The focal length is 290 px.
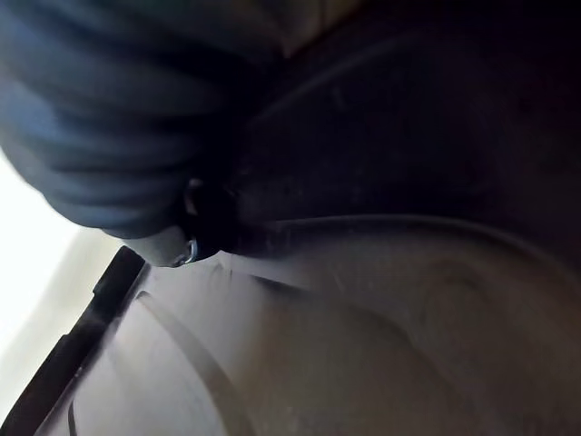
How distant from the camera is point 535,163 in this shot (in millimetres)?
81

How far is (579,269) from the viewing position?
0.242 feet

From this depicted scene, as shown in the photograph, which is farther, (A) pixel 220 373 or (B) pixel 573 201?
(A) pixel 220 373

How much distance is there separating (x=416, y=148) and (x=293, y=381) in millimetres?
96

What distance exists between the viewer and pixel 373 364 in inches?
3.86

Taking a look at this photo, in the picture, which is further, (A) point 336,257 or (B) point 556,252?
(A) point 336,257

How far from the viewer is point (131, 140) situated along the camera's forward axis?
87mm

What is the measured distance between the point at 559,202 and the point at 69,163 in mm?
143

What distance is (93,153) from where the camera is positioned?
3.43 inches

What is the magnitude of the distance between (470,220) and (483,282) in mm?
19

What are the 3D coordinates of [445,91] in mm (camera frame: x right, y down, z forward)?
(52, -43, 88)

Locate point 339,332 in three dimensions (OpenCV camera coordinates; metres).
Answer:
(0.024, 0.038, 0.108)

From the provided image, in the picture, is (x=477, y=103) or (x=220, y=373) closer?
(x=477, y=103)

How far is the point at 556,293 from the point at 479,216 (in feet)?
0.091

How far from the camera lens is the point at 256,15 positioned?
3.07 inches

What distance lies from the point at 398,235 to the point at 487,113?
0.146 ft

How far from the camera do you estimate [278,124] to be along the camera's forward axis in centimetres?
11.0

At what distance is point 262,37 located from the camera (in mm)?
82

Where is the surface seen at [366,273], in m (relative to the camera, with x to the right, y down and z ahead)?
(0.034, 0.016, 0.108)

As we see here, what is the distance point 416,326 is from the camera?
0.312 ft

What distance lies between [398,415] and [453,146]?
85mm
